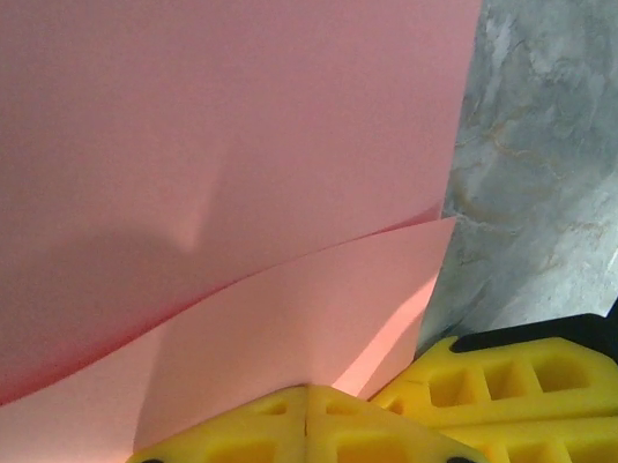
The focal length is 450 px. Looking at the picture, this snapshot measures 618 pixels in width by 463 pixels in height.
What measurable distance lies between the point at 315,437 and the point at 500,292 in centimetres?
9.8

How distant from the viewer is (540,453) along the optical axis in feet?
0.294

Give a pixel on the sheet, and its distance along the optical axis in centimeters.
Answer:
(185,148), 5.6 centimeters

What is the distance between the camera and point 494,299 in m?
0.144

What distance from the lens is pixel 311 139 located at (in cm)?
6.9

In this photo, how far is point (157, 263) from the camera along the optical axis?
0.059 m

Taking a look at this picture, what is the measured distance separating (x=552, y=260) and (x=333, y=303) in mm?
117

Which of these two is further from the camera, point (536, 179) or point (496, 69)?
point (536, 179)

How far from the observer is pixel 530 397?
99 mm

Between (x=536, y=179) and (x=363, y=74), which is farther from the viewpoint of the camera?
(x=536, y=179)

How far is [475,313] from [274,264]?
8.7 cm

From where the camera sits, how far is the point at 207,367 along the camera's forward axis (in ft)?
0.231

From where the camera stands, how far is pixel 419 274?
10.5 centimetres

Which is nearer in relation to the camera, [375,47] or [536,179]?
[375,47]

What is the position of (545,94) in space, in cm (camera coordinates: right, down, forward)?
(5.9, -3.4, 11.5)

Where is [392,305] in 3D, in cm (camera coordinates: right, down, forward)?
(1.8, 1.7, 10.1)

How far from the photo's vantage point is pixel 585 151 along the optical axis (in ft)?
0.484
